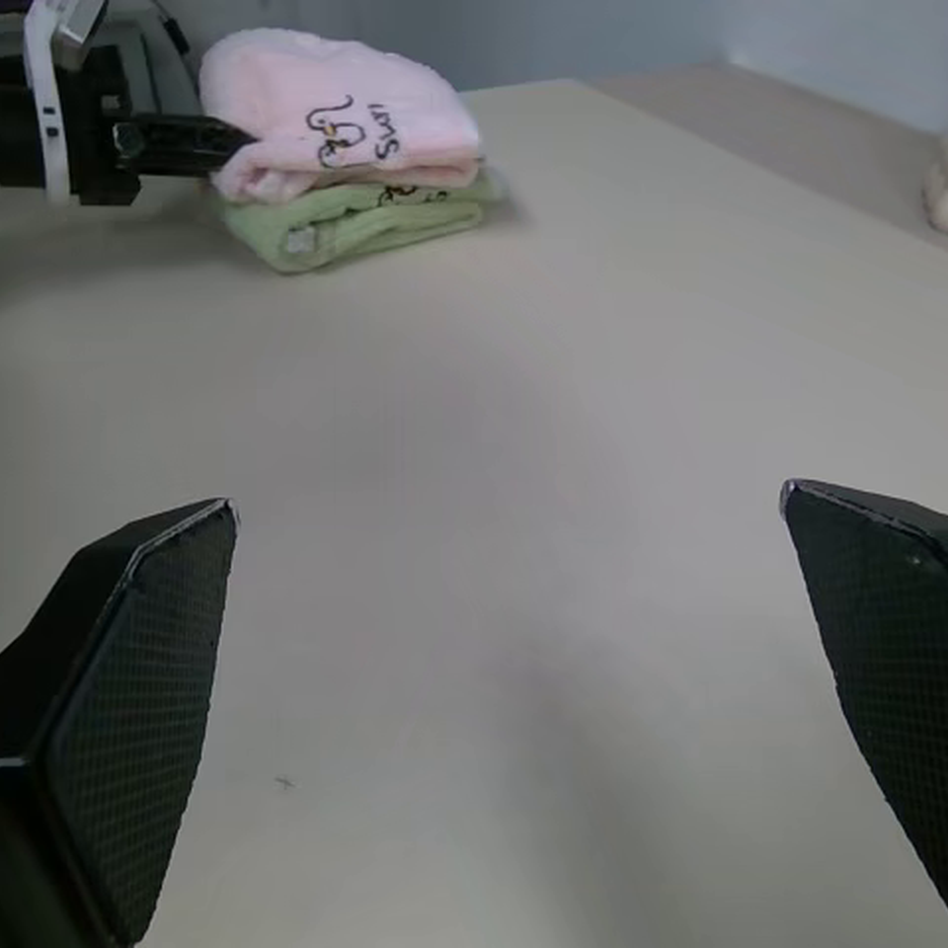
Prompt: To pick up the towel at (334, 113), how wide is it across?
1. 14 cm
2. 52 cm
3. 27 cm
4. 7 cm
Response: 1. 14 cm

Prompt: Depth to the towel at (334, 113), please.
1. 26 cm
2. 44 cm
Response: 2. 44 cm

